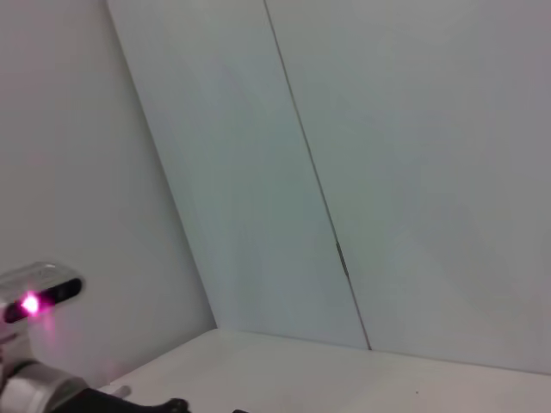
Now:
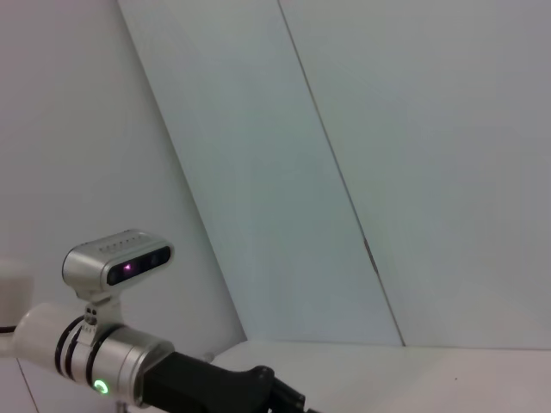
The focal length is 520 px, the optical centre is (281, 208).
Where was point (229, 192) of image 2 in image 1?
[204, 180]
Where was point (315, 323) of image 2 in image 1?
[284, 319]
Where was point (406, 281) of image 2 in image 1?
[375, 288]
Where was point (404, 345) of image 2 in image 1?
[369, 349]
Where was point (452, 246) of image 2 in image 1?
[422, 258]
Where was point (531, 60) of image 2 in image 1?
[514, 81]
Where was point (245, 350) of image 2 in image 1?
[214, 339]
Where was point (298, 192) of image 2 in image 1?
[273, 188]
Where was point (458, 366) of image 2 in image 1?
[420, 377]
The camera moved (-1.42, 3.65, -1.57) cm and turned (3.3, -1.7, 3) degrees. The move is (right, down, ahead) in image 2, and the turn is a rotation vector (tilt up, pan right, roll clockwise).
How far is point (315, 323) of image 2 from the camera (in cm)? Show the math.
Same point in image 1: (284, 319)
Lens distortion: small
Corrected for the turn = (284, 319) rotated by (-3.3, 1.7, -3) degrees = (306, 350)
Disparity in y = 350 - 323 = 27 px
Pixels from centre = 350 - 208 = 142 px
Depth = (focal length * move down - pixels from centre * move ahead) / disparity = (520 * 3.65 - 142 * (-1.57)) / 27 = (1898 - (-222.94)) / 27 = 2120.94 / 27 = 78.6 cm
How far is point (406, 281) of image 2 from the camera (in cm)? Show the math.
Same point in image 1: (375, 288)
Lens distortion: small
Corrected for the turn = (375, 288) rotated by (-3.3, 1.7, -3) degrees = (397, 314)
Disparity in y = 314 - 281 = 33 px
Pixels from centre = 314 - 208 = 106 px
Depth = (focal length * move down - pixels from centre * move ahead) / disparity = (520 * 3.65 - 106 * (-1.57)) / 33 = (1898 - (-166.42)) / 33 = 2064.42 / 33 = 62.6 cm
